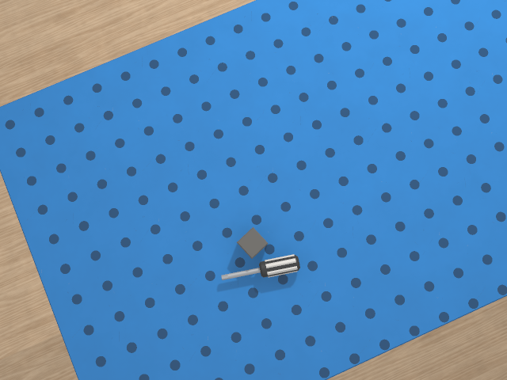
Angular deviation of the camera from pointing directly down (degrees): 7 degrees
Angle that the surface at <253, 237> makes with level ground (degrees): 0 degrees
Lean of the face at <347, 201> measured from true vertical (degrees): 90 degrees
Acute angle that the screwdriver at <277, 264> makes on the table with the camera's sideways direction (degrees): 11 degrees
